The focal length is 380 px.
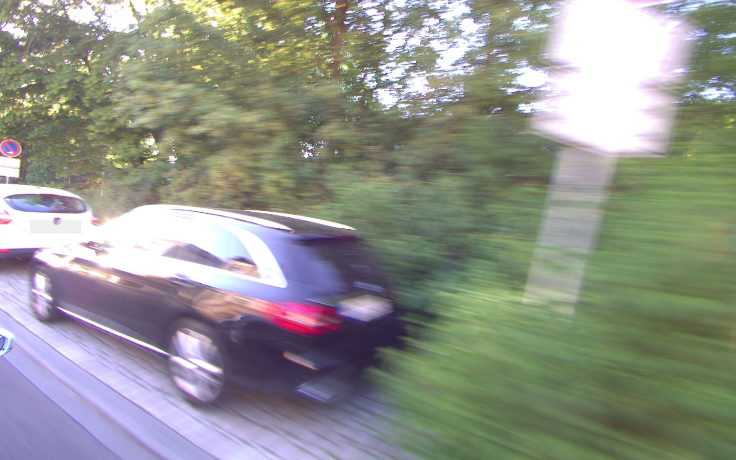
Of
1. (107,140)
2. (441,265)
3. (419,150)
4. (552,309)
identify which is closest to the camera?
(552,309)

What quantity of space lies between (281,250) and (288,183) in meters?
3.05

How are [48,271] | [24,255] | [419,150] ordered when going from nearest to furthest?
1. [48,271]
2. [419,150]
3. [24,255]

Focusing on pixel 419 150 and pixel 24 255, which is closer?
pixel 419 150

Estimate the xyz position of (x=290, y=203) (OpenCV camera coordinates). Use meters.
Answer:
(-1.25, -0.56, 6.02)

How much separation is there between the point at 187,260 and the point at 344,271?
1273 millimetres

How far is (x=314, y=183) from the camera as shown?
7.05m

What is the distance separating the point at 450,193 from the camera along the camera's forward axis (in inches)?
163

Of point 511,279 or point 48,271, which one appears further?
point 48,271

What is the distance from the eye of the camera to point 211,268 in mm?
2956

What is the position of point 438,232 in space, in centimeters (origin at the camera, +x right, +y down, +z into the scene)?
(77, -9, 420)

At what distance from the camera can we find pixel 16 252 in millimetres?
5944

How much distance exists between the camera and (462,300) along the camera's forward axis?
9.07ft

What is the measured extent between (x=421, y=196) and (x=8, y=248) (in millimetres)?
6737

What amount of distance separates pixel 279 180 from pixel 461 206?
3071 millimetres

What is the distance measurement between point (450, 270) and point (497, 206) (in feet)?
2.89

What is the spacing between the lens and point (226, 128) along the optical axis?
5.30 meters

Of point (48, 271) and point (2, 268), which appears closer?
point (48, 271)

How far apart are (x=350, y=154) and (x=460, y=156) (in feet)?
6.68

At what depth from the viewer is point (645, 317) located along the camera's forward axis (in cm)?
150

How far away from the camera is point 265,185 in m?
5.31

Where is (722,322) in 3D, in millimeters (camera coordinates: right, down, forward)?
(1390, 314, 1493)

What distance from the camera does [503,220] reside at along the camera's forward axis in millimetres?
4206
